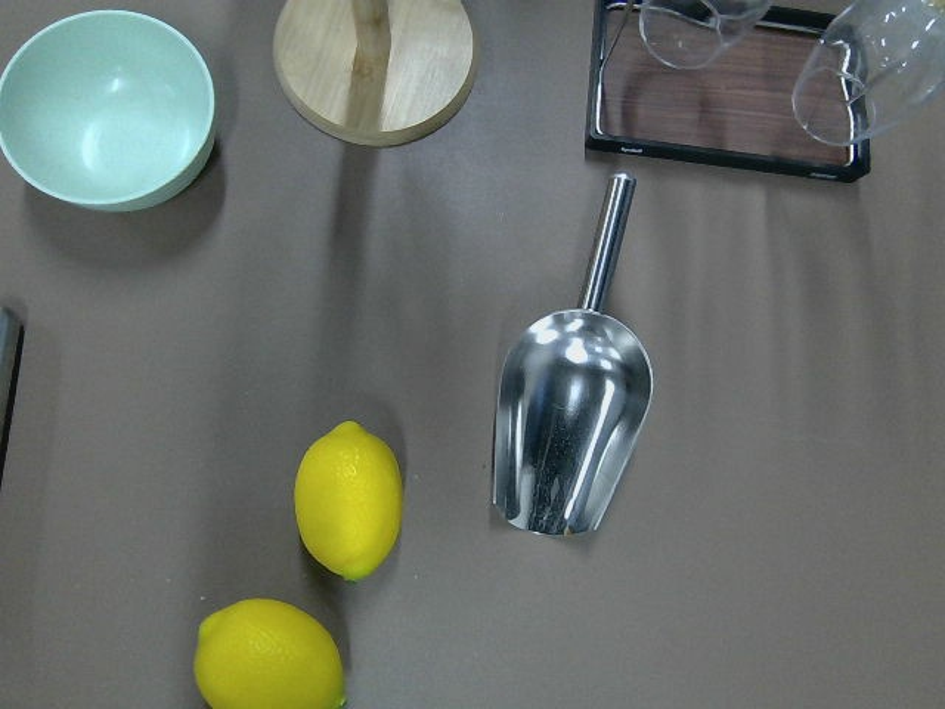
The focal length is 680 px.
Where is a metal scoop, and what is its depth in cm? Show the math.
Position in the image: (576, 387)
Endpoints: (551, 533), (610, 179)
Apparent span = √((610 − 551)² + (533 − 179)²) = 359 px
True span ≈ 23.5 cm
Distance from the camera = focal length × true span / apparent span = 680 × 23.5 / 359 = 44.5 cm
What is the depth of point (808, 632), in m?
0.452
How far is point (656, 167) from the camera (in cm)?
50.6
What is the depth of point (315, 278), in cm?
47.3
